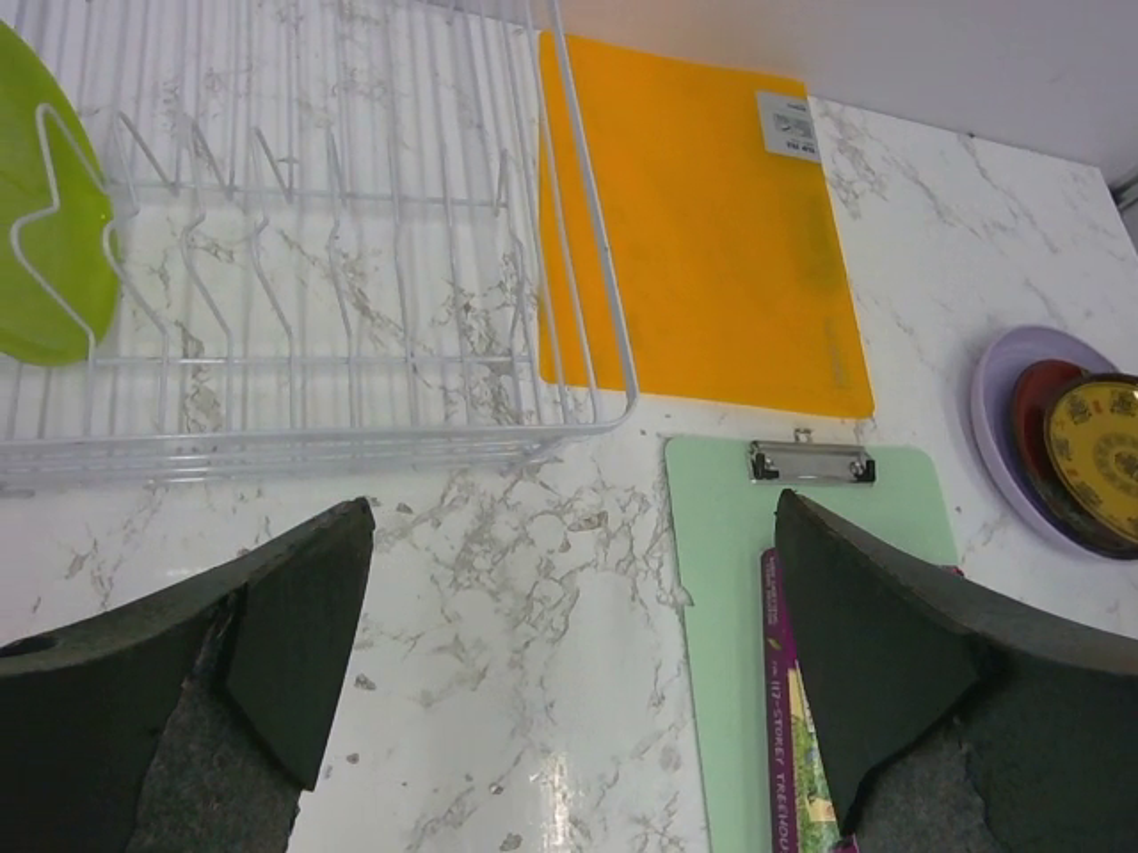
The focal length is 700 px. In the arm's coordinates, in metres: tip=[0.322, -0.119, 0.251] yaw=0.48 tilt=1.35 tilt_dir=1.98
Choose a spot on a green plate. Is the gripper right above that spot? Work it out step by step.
Green plate: at (61, 244)
Spot straight below the gripper: (429, 661)
Offset right in the image ≈ -0.196 m
Offset up in the image ≈ 0.173 m
Image right, in the arm's axes = (cos(yaw), sin(yaw)) = (cos(0.48), sin(0.48)) = (0.887, 0.462)
Image up, in the arm's axes = (-sin(yaw), cos(yaw)) = (-0.462, 0.887)
Move = offset right · image right + offset up · image up = -0.196 · (0.887, 0.462) + 0.173 · (-0.462, 0.887) = (-0.254, 0.063) m
New position = tip + move = (0.322, -0.119) + (-0.254, 0.063) = (0.068, -0.056) m
Distance to move = √((-0.254)² + 0.063²) = 0.262 m
Lined up (within 0.02 m)? 0.262 ≥ 0.02, so no
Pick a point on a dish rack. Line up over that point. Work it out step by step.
Dish rack: at (317, 164)
Spot straight below the gripper: (429, 661)
Offset right in the image ≈ -0.101 m
Offset up in the image ≈ 0.296 m
Image right, in the arm's axes = (cos(yaw), sin(yaw)) = (cos(0.48), sin(0.48)) = (0.887, 0.462)
Image up, in the arm's axes = (-sin(yaw), cos(yaw)) = (-0.462, 0.887)
Move = offset right · image right + offset up · image up = -0.101 · (0.887, 0.462) + 0.296 · (-0.462, 0.887) = (-0.226, 0.216) m
New position = tip + move = (0.322, -0.119) + (-0.226, 0.216) = (0.096, 0.097) m
Distance to move = √((-0.226)² + 0.216²) = 0.313 m
Lined up before moving (within 0.02 m)? 0.313 ≥ 0.02, so no
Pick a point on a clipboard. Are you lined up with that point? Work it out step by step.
Clipboard: at (724, 484)
Spot straight below the gripper: (429, 661)
Offset right in the image ≈ 0.174 m
Offset up in the image ≈ 0.116 m
Image right, in the arm's axes = (cos(yaw), sin(yaw)) = (cos(0.48), sin(0.48)) = (0.887, 0.462)
Image up, in the arm's axes = (-sin(yaw), cos(yaw)) = (-0.462, 0.887)
Move = offset right · image right + offset up · image up = 0.174 · (0.887, 0.462) + 0.116 · (-0.462, 0.887) = (0.101, 0.183) m
New position = tip + move = (0.322, -0.119) + (0.101, 0.183) = (0.423, 0.064) m
Distance to move = √(0.101² + 0.183²) = 0.209 m
Lined up (within 0.02 m)? 0.209 ≥ 0.02, so no
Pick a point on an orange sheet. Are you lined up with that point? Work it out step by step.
Orange sheet: at (721, 223)
Spot straight below the gripper: (429, 661)
Offset right in the image ≈ 0.184 m
Offset up in the image ≈ 0.321 m
Image right, in the arm's axes = (cos(yaw), sin(yaw)) = (cos(0.48), sin(0.48)) = (0.887, 0.462)
Image up, in the arm's axes = (-sin(yaw), cos(yaw)) = (-0.462, 0.887)
Move = offset right · image right + offset up · image up = 0.184 · (0.887, 0.462) + 0.321 · (-0.462, 0.887) = (0.015, 0.370) m
New position = tip + move = (0.322, -0.119) + (0.015, 0.370) = (0.337, 0.251) m
Distance to move = √(0.015² + 0.370²) = 0.370 m
Lined up (within 0.02 m)? 0.370 ≥ 0.02, so no
